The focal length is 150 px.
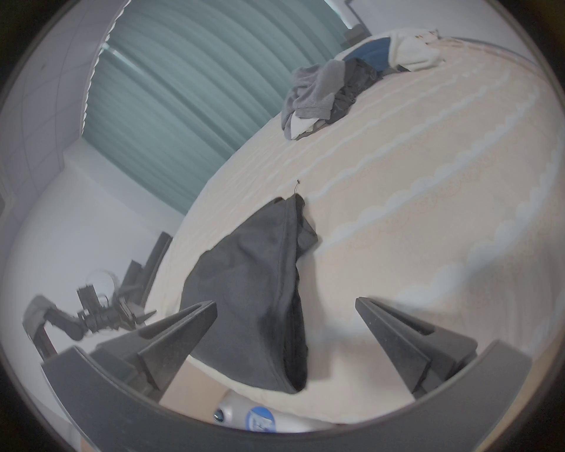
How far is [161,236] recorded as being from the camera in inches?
81.75

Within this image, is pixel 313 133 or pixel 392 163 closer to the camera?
pixel 392 163

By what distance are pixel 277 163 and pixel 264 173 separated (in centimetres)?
4.3

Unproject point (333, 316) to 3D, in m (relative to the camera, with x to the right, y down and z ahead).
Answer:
(0.039, 0.068, 0.103)

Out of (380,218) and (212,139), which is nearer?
(380,218)

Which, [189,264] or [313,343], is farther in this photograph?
[189,264]

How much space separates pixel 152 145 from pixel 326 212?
7.937 ft

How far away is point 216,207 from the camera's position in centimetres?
53.6

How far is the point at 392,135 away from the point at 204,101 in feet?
5.909

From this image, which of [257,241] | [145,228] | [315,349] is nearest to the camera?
[315,349]

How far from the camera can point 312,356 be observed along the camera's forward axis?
0.093 m

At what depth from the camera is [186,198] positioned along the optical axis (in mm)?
2181

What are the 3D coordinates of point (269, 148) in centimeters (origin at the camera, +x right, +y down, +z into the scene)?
(-4.2, -27.1, 49.7)

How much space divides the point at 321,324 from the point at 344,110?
38.2 centimetres

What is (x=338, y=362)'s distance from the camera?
0.080 metres

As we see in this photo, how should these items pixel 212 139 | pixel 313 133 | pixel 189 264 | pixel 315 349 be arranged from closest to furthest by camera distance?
pixel 315 349 → pixel 313 133 → pixel 189 264 → pixel 212 139

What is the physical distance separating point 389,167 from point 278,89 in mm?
1570

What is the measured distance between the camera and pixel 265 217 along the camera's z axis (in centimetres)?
20.2

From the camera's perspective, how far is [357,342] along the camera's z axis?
0.265 ft

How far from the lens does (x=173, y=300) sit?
1.252ft

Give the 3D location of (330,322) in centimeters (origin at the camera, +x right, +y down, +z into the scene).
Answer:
(3.7, 7.3, 10.1)

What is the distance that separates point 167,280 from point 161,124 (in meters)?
1.861

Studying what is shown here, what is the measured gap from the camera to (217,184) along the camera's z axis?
34.76 inches
